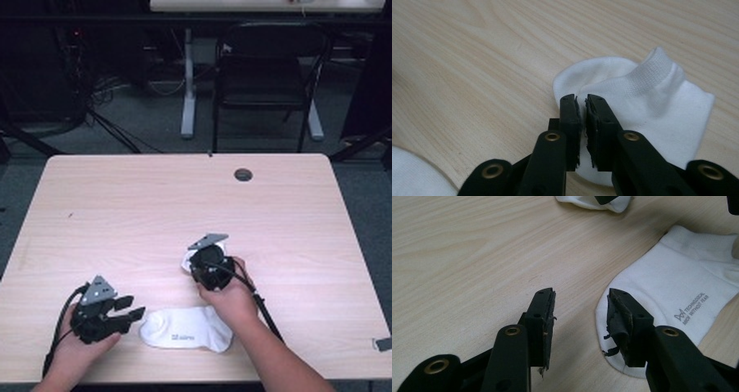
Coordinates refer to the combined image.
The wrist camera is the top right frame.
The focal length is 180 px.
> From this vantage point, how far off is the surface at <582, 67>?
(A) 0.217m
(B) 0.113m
B
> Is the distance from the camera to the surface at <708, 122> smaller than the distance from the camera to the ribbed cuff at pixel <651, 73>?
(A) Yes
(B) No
B
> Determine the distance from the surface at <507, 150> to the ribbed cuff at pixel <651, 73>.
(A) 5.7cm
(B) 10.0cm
B
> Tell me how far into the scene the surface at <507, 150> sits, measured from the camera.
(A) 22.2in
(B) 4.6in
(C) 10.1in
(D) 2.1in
B
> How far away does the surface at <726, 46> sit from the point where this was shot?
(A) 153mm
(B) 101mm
A
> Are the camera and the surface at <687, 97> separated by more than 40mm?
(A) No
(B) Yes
B
